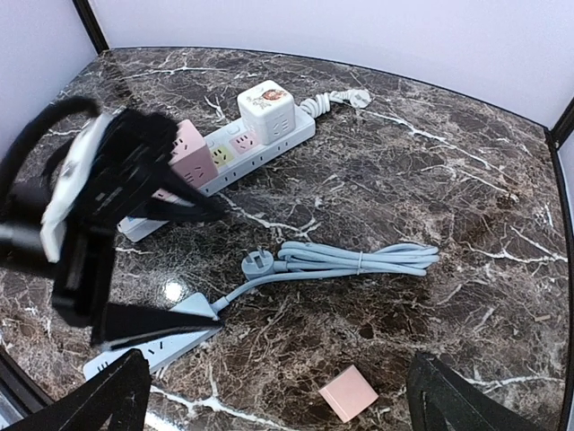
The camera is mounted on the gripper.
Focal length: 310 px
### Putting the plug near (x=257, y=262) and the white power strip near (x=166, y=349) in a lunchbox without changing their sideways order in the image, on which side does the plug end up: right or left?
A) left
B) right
B) right

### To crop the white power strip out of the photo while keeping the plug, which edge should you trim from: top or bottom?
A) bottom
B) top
A) bottom

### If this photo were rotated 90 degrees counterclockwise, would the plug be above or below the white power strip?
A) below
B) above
B) above

